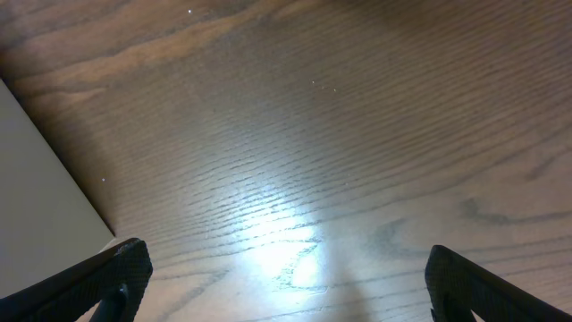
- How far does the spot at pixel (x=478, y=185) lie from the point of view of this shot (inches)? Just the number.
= 9.0
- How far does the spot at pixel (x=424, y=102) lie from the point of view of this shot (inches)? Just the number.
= 8.3
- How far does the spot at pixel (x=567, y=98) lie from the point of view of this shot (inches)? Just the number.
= 8.1
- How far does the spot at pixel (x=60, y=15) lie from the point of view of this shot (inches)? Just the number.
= 8.1
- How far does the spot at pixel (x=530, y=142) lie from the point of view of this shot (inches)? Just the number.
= 8.5
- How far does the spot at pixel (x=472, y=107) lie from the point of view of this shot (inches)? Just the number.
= 8.3
